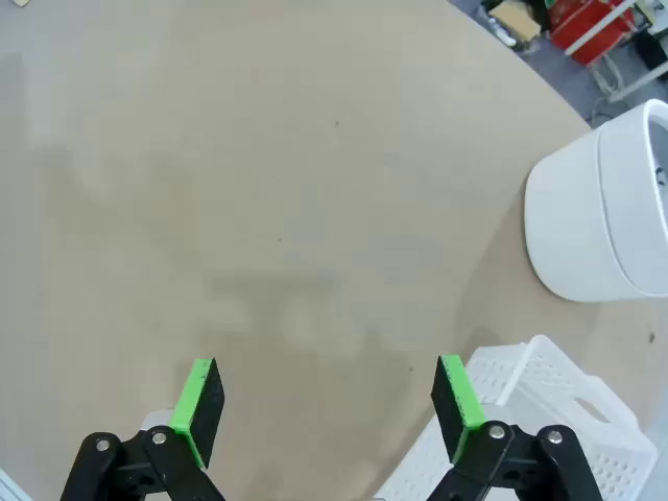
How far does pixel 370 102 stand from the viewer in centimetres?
27.8

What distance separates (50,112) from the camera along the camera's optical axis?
0.751ft

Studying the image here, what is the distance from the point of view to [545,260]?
0.266 m

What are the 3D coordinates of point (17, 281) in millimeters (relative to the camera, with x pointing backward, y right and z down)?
(-210, -233, 16)

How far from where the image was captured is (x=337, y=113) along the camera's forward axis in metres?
0.272

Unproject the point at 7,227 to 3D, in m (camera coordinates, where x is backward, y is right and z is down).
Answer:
(-0.212, -0.249, -0.024)

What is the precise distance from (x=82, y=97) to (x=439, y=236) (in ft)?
0.990

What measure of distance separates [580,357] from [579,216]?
0.479 ft

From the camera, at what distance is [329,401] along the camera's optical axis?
0.797 ft

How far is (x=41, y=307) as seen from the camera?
212mm

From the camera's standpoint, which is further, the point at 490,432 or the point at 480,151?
the point at 480,151

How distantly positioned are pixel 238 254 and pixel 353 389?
119 mm

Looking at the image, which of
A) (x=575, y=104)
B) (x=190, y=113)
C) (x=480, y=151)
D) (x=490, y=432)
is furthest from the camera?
(x=575, y=104)

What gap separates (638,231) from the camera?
0.177 metres

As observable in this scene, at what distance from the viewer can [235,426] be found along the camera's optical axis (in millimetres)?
229

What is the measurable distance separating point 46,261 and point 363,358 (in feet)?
0.780

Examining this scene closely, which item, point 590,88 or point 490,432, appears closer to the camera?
point 490,432

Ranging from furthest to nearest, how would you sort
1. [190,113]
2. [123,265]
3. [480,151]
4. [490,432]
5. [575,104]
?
[575,104] > [480,151] > [190,113] > [123,265] > [490,432]

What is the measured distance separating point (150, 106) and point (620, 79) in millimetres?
2506

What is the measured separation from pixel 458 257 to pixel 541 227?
0.072 metres

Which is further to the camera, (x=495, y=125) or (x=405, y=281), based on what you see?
(x=495, y=125)

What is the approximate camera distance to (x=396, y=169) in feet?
0.900

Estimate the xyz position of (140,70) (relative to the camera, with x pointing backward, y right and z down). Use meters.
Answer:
(-0.247, -0.153, -0.149)
